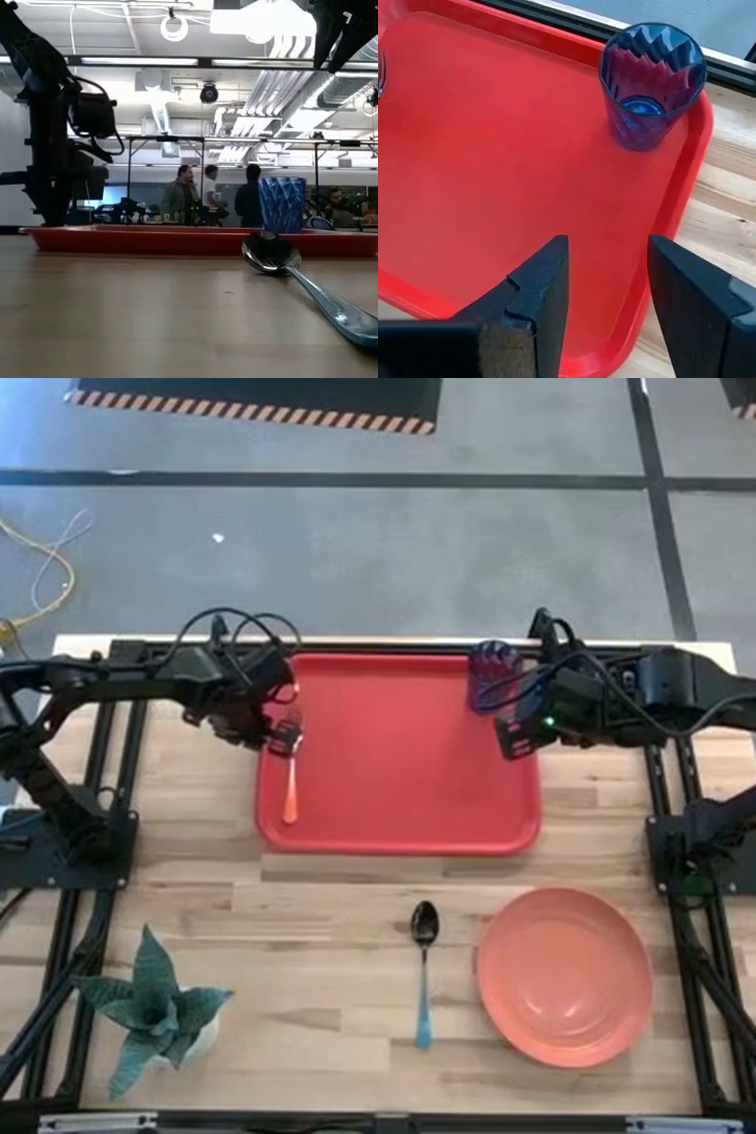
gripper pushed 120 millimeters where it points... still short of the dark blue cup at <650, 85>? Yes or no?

Yes

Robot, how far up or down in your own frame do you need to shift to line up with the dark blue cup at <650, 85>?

Aligning the fingers with the dark blue cup at <650, 85>, as seen in the wrist camera, takes a vertical move of 33 millimeters up.

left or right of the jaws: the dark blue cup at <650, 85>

The side of the gripper that the dark blue cup at <650, 85> is on is the right.

